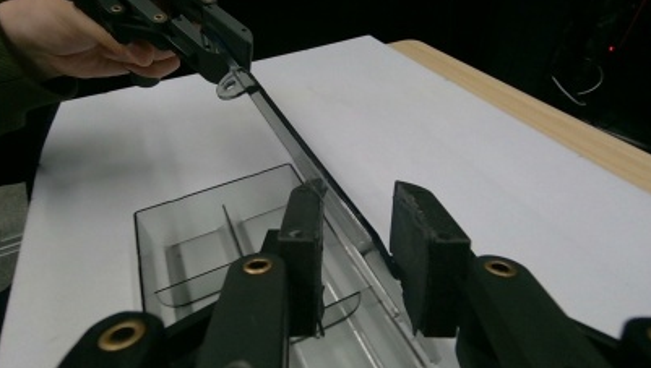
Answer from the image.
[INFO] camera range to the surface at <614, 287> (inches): 9.7
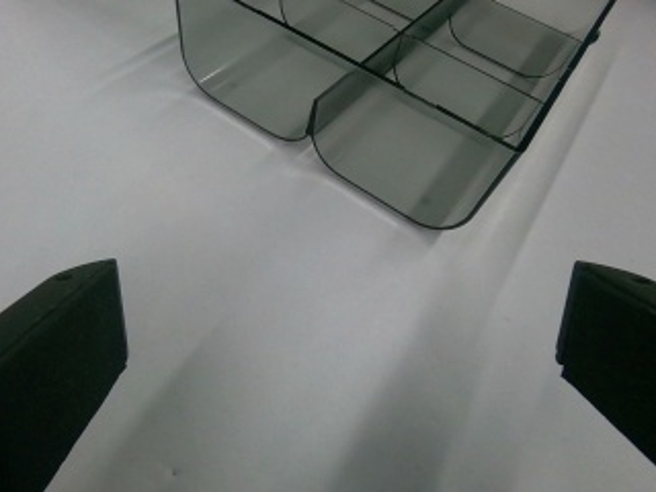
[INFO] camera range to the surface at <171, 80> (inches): 7.0
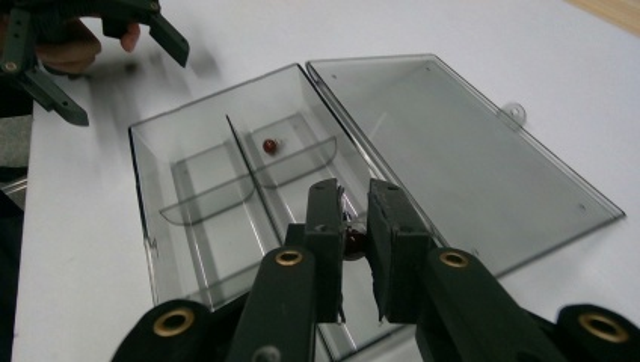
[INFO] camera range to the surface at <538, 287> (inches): 6.8
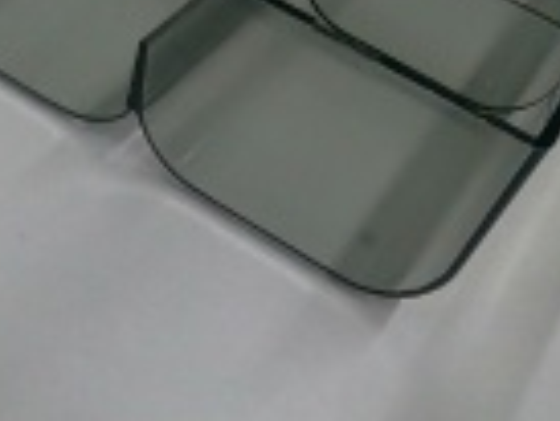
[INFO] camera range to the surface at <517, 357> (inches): 6.3
